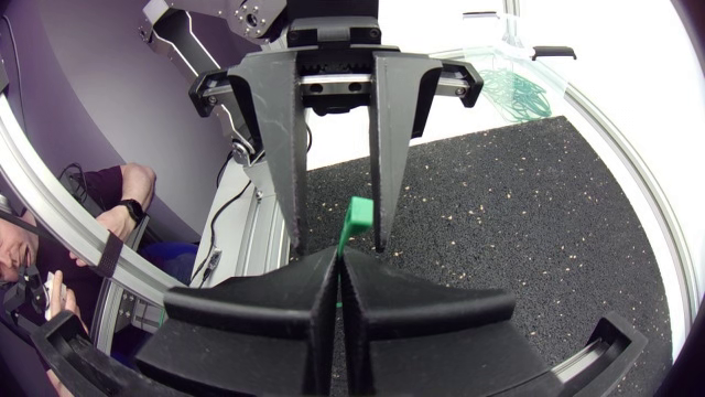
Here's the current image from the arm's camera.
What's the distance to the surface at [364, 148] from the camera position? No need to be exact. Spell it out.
four hundred ninety-one millimetres
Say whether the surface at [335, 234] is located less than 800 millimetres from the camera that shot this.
yes
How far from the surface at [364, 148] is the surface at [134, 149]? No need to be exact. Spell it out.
one thousand three hundred forty-five millimetres
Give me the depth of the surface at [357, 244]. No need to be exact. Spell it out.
three hundred forty-three millimetres
